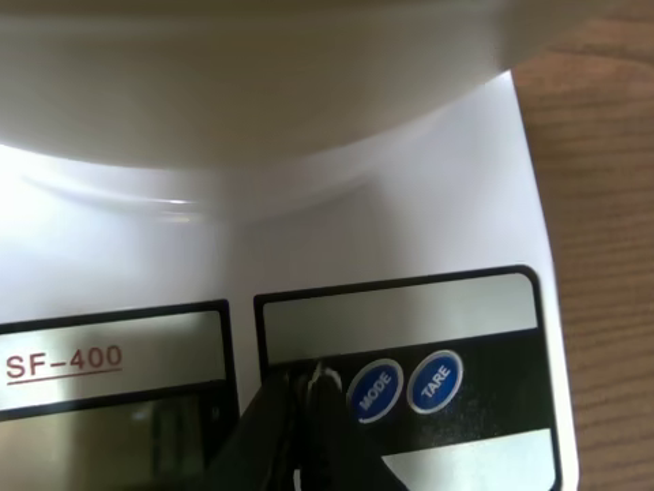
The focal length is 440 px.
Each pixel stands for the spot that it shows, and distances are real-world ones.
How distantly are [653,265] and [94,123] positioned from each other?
0.159 m

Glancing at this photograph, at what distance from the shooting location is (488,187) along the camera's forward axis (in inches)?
4.37

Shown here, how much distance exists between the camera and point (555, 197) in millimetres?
137

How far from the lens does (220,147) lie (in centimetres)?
10.0

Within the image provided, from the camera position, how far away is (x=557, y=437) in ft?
0.350

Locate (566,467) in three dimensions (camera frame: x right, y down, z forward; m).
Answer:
(0.056, 0.052, 0.107)

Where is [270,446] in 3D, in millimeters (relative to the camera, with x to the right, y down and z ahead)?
(-8, 30, 65)

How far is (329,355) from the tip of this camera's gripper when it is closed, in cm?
1.2

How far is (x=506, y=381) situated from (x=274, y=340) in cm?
5.5

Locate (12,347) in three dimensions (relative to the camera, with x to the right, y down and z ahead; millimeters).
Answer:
(-63, 20, 85)

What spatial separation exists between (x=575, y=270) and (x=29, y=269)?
0.142 meters

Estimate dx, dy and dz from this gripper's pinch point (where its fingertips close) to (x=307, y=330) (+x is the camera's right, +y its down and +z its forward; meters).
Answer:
(0.002, -0.015, 0.002)

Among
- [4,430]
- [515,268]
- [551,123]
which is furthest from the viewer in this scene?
[551,123]

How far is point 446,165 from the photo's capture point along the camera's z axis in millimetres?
111

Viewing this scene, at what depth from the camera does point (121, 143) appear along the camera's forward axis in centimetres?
9.5

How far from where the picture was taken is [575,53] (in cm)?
14.9

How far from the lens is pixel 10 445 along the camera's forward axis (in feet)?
0.273

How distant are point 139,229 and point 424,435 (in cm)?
7.8

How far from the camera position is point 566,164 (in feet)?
0.459

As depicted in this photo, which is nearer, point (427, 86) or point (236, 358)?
point (236, 358)

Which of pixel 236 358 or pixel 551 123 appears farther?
pixel 551 123

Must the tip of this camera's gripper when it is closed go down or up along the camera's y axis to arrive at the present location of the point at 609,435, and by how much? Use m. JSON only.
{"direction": "down", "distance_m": 0.019}

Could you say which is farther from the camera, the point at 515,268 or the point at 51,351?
the point at 515,268

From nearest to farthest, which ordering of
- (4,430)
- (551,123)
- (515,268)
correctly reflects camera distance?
(4,430) < (515,268) < (551,123)

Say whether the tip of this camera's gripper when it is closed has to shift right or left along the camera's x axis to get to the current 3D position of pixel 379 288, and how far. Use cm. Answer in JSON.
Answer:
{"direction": "right", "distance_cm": 1.8}

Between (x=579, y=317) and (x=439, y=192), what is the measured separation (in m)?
0.060
